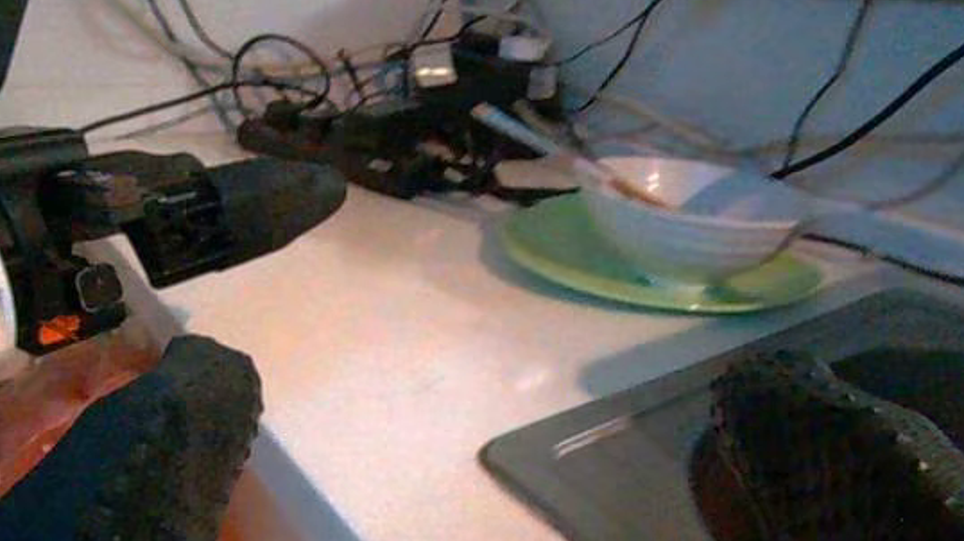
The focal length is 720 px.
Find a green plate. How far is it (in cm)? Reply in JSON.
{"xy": [554, 239], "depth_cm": 54.2}
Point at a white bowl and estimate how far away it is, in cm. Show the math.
Position in the image: (692, 251)
Opposite edges: (590, 211), (794, 233)
Size in pixels = sqrt((794 - 590)**2 + (233 - 211)**2) = 205 px
Actual size ~ 12.3 cm
Distance = focal length * actual size / size in pixels = 720 * 12.3 / 205 = 43.2 cm
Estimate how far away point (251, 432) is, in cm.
9.8
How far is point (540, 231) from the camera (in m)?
0.556
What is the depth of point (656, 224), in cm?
44.0
